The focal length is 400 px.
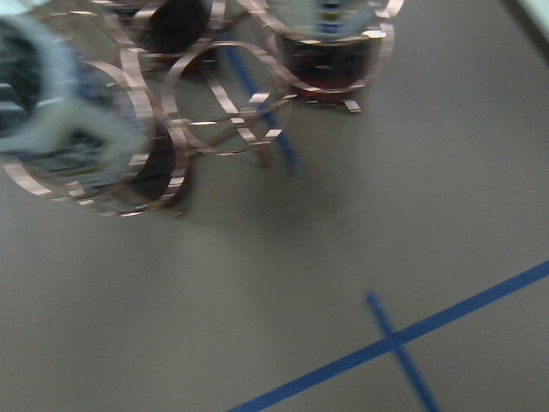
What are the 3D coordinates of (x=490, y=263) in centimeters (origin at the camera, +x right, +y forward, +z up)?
(18.1, 33.5, -4.6)

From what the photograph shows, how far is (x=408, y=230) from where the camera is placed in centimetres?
34.6

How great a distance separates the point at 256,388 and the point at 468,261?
210mm

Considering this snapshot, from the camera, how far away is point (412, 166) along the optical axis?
353 mm

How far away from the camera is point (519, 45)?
35.5cm

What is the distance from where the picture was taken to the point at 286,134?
1.220 feet

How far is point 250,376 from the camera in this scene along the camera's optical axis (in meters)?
0.34

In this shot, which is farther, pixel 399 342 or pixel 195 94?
pixel 195 94

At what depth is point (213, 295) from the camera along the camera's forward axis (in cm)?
35.8

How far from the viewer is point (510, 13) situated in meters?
0.36

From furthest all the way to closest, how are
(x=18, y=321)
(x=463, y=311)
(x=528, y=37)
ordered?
(x=18, y=321)
(x=528, y=37)
(x=463, y=311)

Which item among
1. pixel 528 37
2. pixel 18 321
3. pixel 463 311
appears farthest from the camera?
pixel 18 321

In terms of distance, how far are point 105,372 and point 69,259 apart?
0.11 metres

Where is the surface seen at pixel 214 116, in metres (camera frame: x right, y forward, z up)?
(-0.059, 0.385, 0.089)

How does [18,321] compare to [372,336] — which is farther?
[18,321]

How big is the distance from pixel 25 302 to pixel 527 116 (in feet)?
1.61

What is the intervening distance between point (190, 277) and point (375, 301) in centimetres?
16.5

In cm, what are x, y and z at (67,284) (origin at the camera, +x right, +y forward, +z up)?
(-19.6, 37.7, -7.2)

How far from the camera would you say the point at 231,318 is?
1.159 feet

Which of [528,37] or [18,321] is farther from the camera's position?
[18,321]

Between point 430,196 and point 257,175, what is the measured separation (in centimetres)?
15.4

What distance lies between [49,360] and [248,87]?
31.7 cm

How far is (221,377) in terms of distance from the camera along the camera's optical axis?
34.8 centimetres
